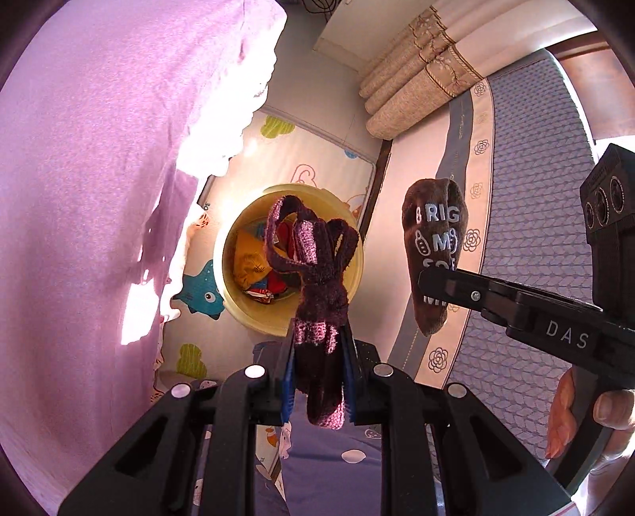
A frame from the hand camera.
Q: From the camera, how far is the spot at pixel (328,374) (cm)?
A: 9 cm
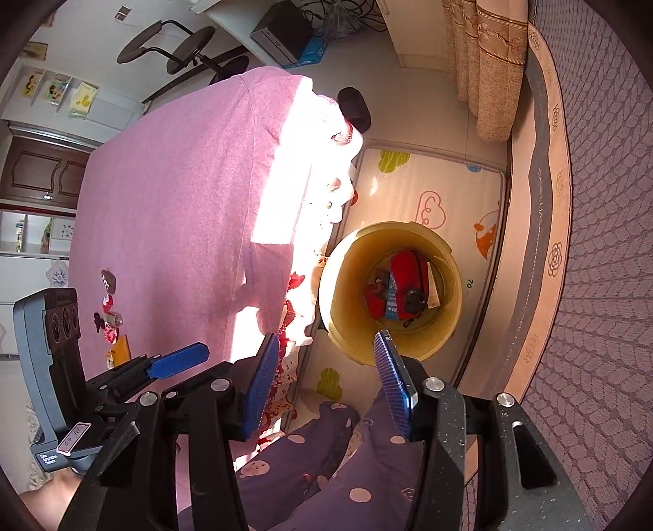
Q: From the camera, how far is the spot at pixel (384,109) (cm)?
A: 75 cm
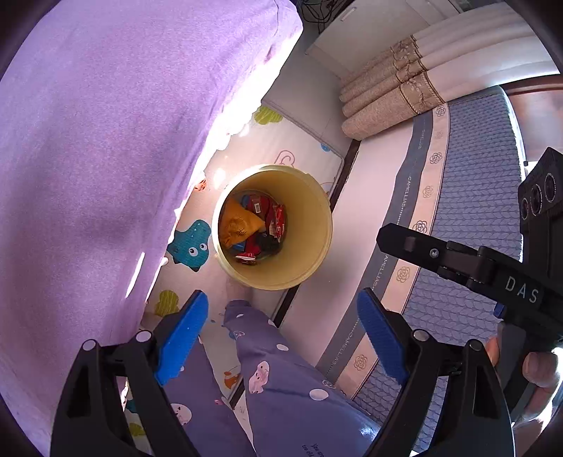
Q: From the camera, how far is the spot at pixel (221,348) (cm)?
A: 71 cm
